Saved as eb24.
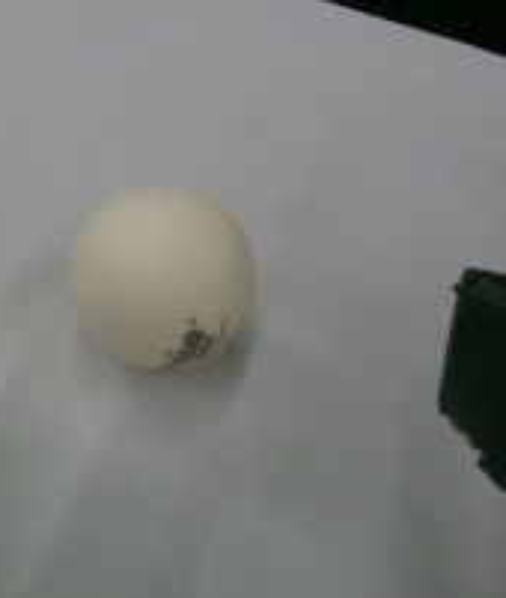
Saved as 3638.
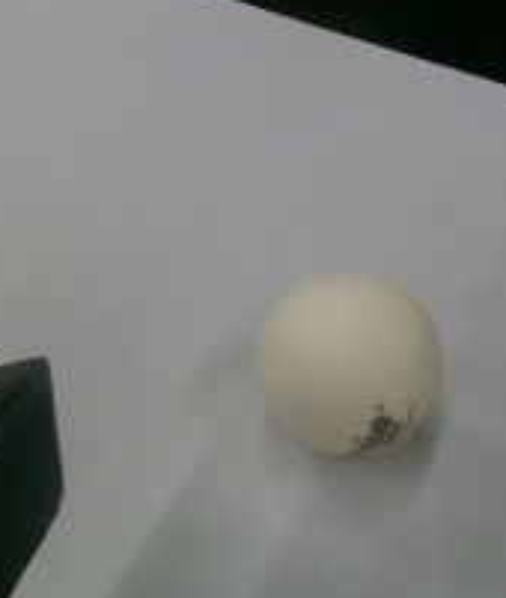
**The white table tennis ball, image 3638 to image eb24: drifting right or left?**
Left

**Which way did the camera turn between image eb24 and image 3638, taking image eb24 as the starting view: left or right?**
Left

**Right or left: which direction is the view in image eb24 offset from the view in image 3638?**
Right

